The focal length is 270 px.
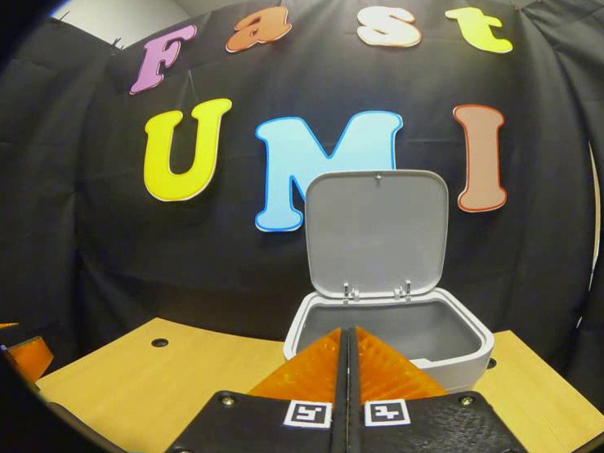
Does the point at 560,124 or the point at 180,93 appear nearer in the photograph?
the point at 560,124

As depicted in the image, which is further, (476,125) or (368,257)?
(476,125)

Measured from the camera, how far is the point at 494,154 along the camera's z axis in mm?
489

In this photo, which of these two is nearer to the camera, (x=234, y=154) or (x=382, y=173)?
(x=382, y=173)

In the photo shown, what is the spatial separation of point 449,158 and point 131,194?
0.905 metres

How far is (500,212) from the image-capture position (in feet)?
1.703

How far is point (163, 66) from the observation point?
653 millimetres

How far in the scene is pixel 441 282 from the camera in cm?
57.3

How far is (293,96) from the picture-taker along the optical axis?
575 millimetres

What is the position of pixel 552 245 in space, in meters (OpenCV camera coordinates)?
(0.662, 0.068, 0.455)

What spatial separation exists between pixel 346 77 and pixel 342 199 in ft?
1.439

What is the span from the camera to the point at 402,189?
0.314m

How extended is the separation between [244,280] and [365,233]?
42.1 cm

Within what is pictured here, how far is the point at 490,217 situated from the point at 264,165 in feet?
1.911

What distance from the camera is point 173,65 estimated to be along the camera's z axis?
25.50 inches

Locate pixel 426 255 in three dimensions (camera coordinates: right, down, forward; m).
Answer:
(0.173, 0.048, 0.333)

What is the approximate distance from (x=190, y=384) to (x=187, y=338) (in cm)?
25.3

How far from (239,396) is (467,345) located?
10.27 inches

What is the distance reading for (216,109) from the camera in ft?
2.006

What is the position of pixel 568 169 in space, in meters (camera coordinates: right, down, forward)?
(0.695, -0.172, 0.397)

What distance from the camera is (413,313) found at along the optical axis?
13.66 inches
